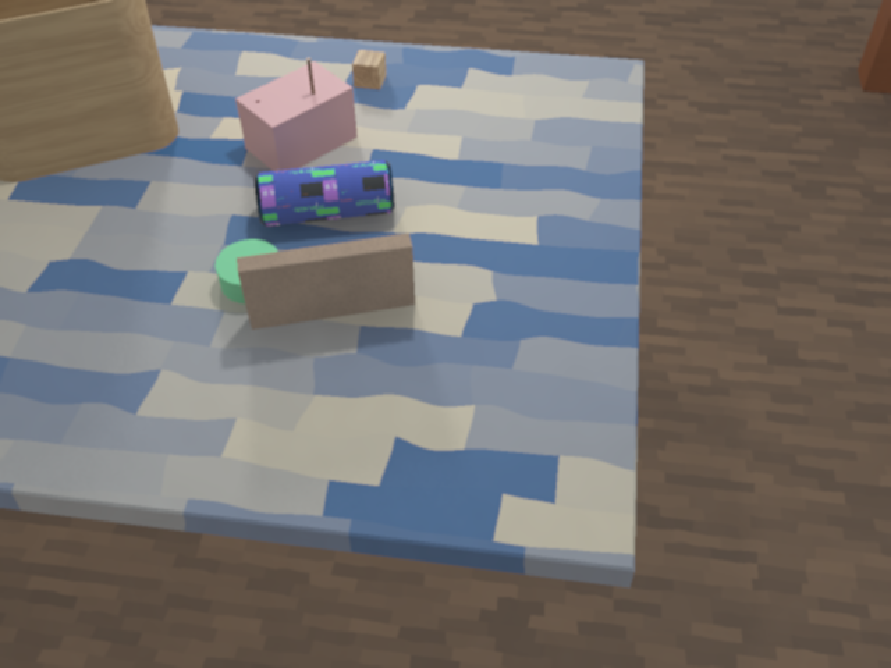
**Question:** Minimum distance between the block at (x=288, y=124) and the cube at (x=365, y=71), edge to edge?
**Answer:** 2 inches

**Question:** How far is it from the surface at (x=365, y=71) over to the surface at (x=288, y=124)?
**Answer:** 6 inches

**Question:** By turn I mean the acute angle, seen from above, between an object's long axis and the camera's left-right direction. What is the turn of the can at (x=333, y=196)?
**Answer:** 8 deg

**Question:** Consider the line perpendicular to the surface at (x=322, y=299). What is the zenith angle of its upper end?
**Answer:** 90 deg

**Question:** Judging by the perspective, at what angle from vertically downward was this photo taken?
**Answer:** 41 deg

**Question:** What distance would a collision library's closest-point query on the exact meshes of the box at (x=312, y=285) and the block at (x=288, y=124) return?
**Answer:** 8 inches

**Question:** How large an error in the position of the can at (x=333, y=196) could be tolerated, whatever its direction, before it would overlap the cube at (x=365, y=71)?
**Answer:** 7 inches

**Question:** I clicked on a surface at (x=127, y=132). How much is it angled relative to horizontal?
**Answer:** 90 deg

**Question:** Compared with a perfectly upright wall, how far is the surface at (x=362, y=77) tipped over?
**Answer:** 0 deg

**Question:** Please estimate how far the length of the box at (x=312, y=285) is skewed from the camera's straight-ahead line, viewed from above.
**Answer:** 79 deg

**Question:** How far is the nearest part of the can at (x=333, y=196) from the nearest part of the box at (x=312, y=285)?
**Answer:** 4 inches

